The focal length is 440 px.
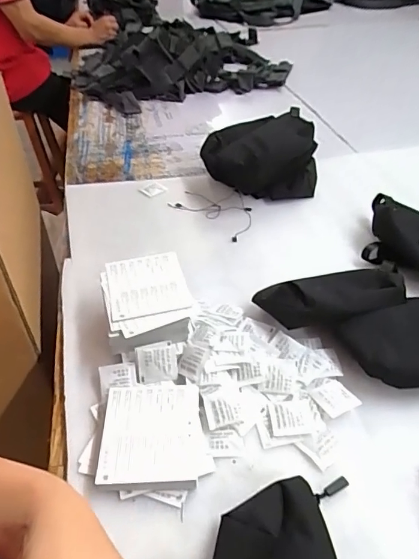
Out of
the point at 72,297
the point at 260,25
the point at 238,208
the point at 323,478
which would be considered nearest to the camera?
the point at 323,478

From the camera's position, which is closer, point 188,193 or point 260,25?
point 188,193

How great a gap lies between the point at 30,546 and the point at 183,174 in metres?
0.762

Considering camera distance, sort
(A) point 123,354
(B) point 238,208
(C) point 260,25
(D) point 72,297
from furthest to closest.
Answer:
1. (C) point 260,25
2. (B) point 238,208
3. (D) point 72,297
4. (A) point 123,354

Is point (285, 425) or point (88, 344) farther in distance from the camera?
point (88, 344)

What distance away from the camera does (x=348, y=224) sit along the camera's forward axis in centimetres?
74.4

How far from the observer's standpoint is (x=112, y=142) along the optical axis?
1.017m

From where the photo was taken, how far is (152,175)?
2.921ft

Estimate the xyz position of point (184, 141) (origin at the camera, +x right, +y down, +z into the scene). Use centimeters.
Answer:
(-5.9, -32.9, 104.7)

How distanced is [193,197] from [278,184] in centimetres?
15.8

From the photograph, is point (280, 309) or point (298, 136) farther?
point (298, 136)

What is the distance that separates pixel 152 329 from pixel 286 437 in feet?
0.586

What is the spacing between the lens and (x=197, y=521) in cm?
38.2

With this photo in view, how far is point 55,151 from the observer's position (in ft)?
6.200

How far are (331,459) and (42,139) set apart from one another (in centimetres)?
180.7

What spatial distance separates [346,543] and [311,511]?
1.75 inches

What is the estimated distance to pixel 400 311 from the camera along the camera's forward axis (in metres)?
0.522

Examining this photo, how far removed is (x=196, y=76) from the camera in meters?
1.320

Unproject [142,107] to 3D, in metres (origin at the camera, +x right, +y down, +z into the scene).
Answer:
(-0.184, -0.473, 1.208)

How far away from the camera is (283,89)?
1402 mm

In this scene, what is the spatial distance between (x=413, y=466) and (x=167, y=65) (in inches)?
50.83

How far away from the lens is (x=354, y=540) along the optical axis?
372 mm

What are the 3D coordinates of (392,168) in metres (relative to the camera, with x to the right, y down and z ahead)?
(0.420, -0.254, 1.006)
